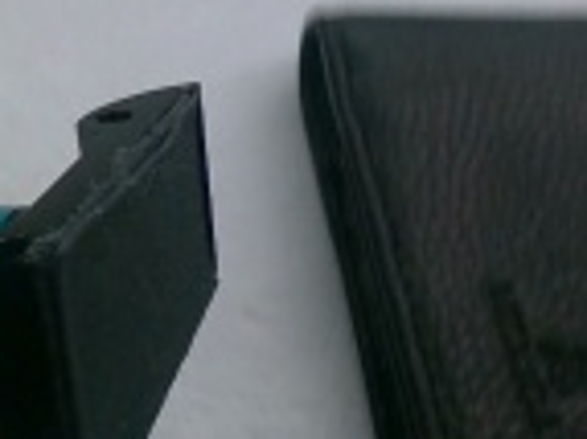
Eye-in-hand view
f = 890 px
(1) The surface at (289, 133) or the surface at (527, 297), which one's closer?
Solution: the surface at (527, 297)
(2) is the surface at (240, 55) more distant from the lens than the surface at (523, 281)
(yes/no)
Solution: yes
(3) how much deeper in the frame is the surface at (412, 363) than the surface at (153, 334)
Solution: roughly 38mm
(4) If I'm looking through this camera, how far away is the surface at (116, 371)?
Solution: roughly 80mm
(5) The surface at (412, 363) to the surface at (527, 297), how far?
Solution: roughly 21mm
